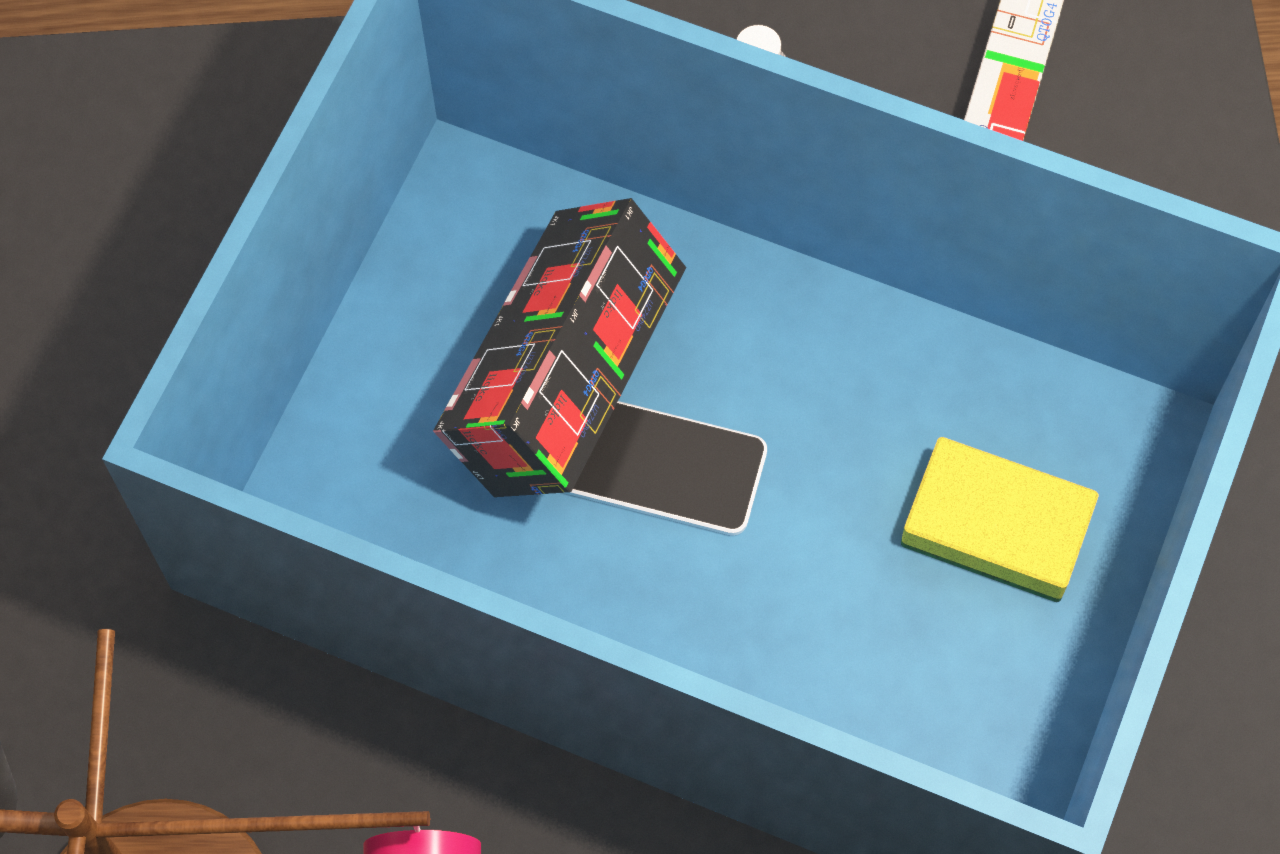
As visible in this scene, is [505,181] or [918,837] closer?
[918,837]

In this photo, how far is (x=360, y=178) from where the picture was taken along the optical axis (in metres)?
1.648

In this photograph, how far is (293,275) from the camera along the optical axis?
159.0 centimetres

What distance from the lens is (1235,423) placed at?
1430mm

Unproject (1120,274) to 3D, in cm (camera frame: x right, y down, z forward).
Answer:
(30.3, -9.6, 157.1)

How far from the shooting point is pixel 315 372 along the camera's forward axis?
5.534ft

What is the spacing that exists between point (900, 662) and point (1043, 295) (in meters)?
0.259

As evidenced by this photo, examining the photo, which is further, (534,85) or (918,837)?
(534,85)

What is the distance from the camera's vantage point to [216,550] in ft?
4.922

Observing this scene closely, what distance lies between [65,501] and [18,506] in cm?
3.1

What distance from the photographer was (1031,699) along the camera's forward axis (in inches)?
62.65

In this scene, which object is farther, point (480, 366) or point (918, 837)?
point (480, 366)

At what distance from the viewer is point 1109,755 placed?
1353mm

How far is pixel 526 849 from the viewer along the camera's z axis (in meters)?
1.558

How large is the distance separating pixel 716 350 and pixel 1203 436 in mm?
329

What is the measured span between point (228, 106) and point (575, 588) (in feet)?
1.455

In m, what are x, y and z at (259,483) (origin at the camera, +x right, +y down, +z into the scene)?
(-0.253, 0.038, 1.655)
